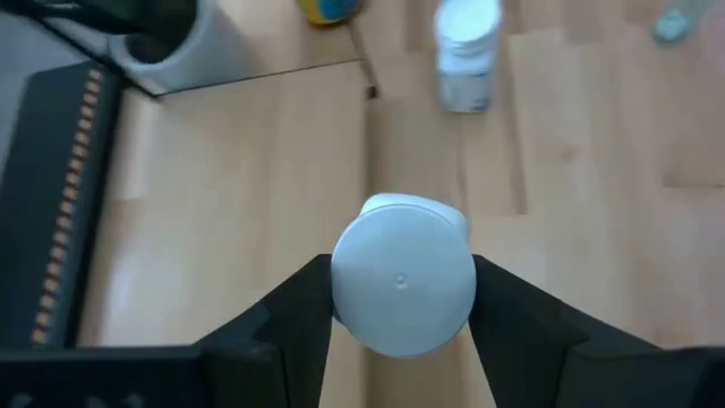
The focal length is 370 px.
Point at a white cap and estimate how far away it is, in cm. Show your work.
Position in the image: (403, 270)
Endpoints: (403, 195), (403, 357)
Size in pixels = 357 - 195 = 162 px
Actual size: about 4.5 cm
Distance from the camera = focal length * actual size / size in pixels = 370 * 4.5 / 162 = 10.3 cm
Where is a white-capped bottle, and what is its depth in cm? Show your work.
Position in the image: (467, 64)
Endpoints: (437, 56), (495, 56)
Size in pixels = 495 - 437 = 58 px
Actual size: about 3.8 cm
Distance from the camera = focal length * actual size / size in pixels = 370 * 3.8 / 58 = 24.2 cm
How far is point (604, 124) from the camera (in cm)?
27.4
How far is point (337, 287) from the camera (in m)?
0.098
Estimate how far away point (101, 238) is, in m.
0.368
